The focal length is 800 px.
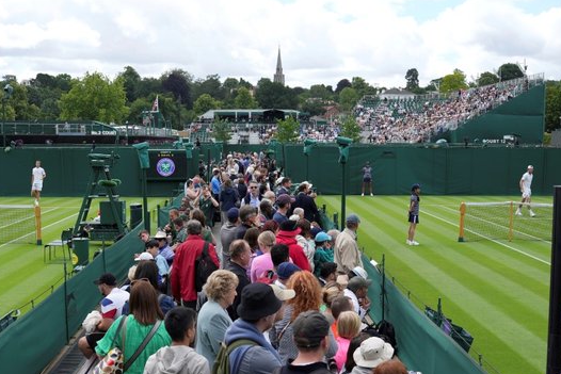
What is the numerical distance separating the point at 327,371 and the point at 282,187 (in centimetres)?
1891

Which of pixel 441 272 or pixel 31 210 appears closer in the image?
pixel 441 272

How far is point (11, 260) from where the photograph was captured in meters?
22.2

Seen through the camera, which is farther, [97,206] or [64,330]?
[97,206]

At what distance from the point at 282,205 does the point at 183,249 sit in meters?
5.43

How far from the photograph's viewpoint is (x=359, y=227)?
3040 centimetres

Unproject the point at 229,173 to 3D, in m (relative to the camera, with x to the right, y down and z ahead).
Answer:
(-2.14, -0.57, 33.71)

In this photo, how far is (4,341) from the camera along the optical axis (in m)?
9.22

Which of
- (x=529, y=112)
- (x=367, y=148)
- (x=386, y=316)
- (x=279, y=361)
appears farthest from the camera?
(x=529, y=112)

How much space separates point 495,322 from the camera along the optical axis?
15.5 meters

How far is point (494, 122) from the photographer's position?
257 ft

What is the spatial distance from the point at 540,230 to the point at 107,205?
1536cm

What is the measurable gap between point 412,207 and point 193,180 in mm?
7548

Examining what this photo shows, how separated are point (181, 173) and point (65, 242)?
19200 mm

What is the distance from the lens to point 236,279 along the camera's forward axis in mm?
7300

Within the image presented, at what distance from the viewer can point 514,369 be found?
12.4 meters

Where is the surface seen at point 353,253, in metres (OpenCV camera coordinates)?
(1.14, 1.04, 12.64)

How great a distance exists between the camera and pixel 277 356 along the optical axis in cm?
626

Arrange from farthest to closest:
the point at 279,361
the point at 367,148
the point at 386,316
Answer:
the point at 367,148, the point at 386,316, the point at 279,361

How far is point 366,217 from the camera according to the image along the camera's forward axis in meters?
34.3

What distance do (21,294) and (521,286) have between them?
11.5 m

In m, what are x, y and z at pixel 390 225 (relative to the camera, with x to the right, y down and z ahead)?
(4.30, 1.52, 31.54)

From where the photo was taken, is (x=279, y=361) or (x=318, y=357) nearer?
(x=318, y=357)
